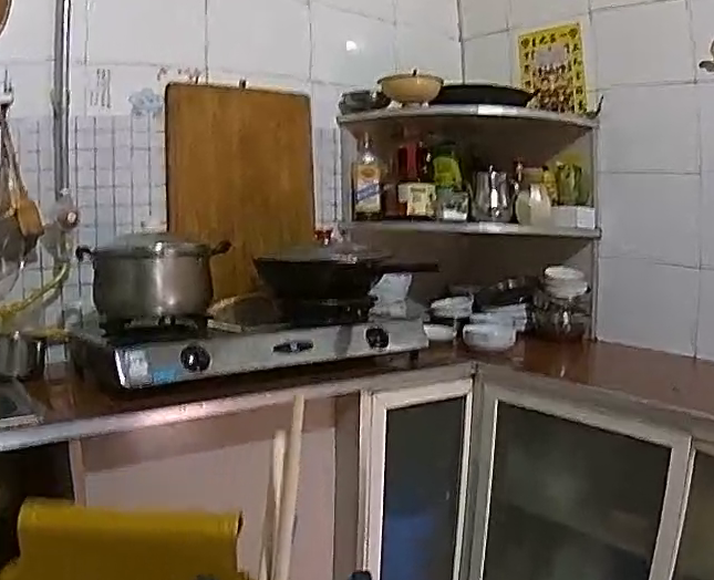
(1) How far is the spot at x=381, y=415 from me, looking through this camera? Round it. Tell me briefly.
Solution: 1.4 m.
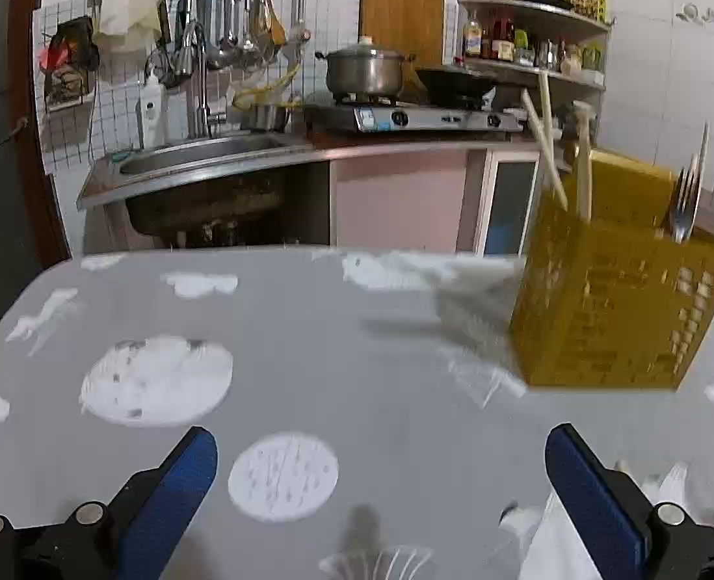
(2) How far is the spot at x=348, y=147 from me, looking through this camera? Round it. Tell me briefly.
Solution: 1.0 m.
